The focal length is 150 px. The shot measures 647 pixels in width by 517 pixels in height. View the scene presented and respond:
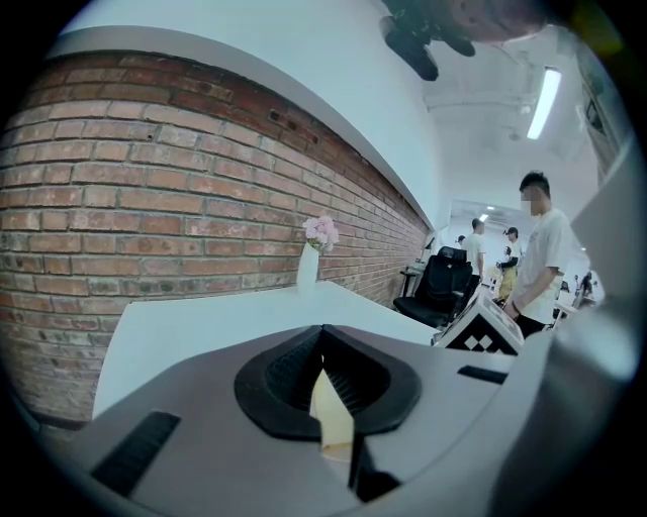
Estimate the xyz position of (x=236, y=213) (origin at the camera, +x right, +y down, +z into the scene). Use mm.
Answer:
(-258, -126, 410)

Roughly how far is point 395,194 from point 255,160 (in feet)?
3.657

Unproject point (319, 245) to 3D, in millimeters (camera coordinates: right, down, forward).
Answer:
(-11, -35, 534)

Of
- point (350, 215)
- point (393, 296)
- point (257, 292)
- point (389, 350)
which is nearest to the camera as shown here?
point (389, 350)

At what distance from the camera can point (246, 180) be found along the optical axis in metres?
0.404

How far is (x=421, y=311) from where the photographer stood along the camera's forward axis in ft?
4.034

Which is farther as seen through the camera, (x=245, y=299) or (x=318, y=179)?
(x=318, y=179)

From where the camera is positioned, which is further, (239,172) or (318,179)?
(318,179)

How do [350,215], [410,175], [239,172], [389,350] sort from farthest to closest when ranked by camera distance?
[410,175] > [350,215] > [239,172] > [389,350]

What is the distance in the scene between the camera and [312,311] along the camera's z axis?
0.473 metres

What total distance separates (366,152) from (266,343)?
0.827 metres

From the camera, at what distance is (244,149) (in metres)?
0.370

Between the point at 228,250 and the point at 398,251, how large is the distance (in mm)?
1524

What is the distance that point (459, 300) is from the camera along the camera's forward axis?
1.152 meters

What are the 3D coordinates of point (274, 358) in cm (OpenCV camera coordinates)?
(-2.4, 5.0, 6.4)

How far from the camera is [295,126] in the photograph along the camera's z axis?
45.1 centimetres

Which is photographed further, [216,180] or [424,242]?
[424,242]

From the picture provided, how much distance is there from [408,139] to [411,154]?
118mm

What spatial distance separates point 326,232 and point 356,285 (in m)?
0.602

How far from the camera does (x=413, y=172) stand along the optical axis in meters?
1.002

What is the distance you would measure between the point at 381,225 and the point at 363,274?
384mm

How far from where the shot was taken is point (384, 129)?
2.006ft

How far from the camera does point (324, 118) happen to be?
446 millimetres
